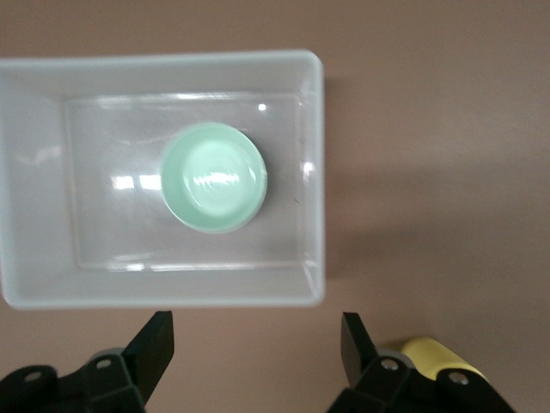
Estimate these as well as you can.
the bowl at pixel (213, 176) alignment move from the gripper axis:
7.0 centimeters to the left; 8.1 centimeters up
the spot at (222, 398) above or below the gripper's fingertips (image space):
Below
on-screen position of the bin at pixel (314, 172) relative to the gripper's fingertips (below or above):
Above
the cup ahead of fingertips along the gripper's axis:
22.0 centimeters
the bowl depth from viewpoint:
41.6 centimeters
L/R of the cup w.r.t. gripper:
Right
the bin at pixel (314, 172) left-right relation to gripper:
Right
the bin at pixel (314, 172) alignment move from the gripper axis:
4.7 centimeters to the right; 8.5 centimeters up
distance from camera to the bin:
33.5 centimeters
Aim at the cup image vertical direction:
Down
